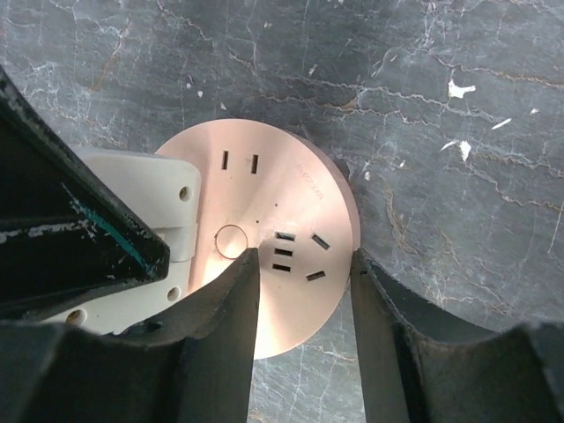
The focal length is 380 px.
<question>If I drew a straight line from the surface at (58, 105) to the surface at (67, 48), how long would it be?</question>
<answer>around 3 cm</answer>
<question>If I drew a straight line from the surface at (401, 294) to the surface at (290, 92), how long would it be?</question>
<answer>around 11 cm</answer>
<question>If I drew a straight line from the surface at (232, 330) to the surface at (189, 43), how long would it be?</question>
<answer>around 15 cm</answer>
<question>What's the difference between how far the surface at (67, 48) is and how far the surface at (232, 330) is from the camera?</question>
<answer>around 12 cm</answer>
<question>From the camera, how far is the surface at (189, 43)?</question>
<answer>around 19 cm</answer>
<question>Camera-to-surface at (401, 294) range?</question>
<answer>around 9 cm</answer>
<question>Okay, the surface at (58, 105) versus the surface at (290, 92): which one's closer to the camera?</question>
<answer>the surface at (290, 92)</answer>
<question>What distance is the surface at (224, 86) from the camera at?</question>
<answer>around 18 cm</answer>
